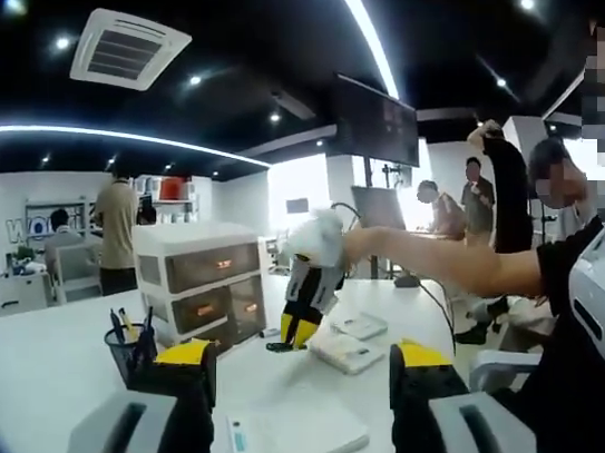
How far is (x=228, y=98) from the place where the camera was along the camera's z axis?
300.2 centimetres

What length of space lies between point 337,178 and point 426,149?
82.46 inches

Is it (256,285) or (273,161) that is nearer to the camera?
(256,285)

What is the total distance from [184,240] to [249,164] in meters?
5.576

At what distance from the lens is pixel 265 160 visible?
566.0 centimetres

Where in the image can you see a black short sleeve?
[566, 257]

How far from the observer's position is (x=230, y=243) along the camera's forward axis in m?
0.422

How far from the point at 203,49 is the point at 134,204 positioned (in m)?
1.773

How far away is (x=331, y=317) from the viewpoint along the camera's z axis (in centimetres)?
55.2

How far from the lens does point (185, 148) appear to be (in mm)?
4358

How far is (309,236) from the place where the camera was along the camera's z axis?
303 millimetres

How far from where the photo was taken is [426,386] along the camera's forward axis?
62 mm

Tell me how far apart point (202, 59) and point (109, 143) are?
8.677 feet

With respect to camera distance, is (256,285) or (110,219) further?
(110,219)

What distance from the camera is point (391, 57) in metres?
2.124

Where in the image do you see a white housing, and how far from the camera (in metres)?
[315,242], 0.300 metres

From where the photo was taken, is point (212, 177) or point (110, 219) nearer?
point (110, 219)

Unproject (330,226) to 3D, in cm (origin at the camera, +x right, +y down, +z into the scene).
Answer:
(3.6, 0.0, 30.6)

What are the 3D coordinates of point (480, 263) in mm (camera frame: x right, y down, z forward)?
(272, 54, 281)
